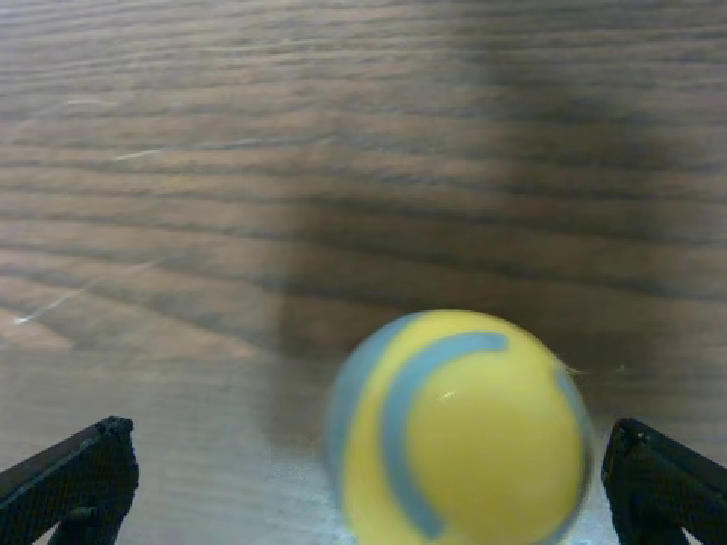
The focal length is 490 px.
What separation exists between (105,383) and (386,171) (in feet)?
0.40

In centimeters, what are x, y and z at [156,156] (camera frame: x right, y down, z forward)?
(-7.5, -4.2, 17.8)

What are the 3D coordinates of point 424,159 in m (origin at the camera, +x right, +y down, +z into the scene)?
(0.019, -0.036, 0.156)

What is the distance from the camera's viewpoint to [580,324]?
138mm

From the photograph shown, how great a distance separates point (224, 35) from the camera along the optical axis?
0.588 feet

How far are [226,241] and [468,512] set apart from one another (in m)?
0.12

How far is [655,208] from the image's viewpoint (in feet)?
0.45

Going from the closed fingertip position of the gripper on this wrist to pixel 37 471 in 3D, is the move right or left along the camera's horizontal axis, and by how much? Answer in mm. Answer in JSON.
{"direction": "left", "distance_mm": 47}

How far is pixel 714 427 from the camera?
0.418ft

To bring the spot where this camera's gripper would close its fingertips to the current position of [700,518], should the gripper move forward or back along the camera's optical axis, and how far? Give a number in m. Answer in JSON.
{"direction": "back", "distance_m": 0.024}

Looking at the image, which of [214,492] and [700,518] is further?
[214,492]

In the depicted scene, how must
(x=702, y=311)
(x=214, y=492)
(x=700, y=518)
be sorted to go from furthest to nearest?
(x=214, y=492) → (x=702, y=311) → (x=700, y=518)

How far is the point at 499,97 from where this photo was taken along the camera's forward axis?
0.15 metres

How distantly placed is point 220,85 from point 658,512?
176 mm

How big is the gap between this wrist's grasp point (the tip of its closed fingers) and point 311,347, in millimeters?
63

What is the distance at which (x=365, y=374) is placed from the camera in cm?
10.5

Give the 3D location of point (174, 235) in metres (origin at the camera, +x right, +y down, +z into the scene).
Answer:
(-0.066, -0.013, 0.172)

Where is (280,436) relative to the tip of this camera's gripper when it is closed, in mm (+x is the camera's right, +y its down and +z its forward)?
(-25, 17, 58)

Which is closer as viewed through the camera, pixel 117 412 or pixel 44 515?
pixel 44 515

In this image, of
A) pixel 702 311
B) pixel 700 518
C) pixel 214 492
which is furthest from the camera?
pixel 214 492

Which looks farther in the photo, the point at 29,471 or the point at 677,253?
the point at 677,253

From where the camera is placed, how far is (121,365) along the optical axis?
0.17m

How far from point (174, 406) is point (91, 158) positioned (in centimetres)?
9.9

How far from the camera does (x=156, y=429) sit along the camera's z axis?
0.16 m

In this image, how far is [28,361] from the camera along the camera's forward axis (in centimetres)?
17.8

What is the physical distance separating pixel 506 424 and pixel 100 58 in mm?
199

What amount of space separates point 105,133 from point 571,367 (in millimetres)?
181
